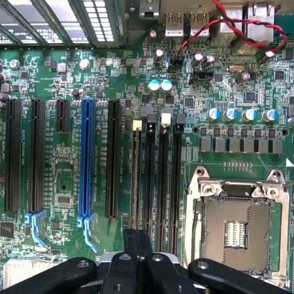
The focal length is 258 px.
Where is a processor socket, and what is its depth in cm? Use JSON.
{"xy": [234, 226], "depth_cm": 19.7}
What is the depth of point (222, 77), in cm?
19.8
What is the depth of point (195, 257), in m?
0.199
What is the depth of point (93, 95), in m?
0.207
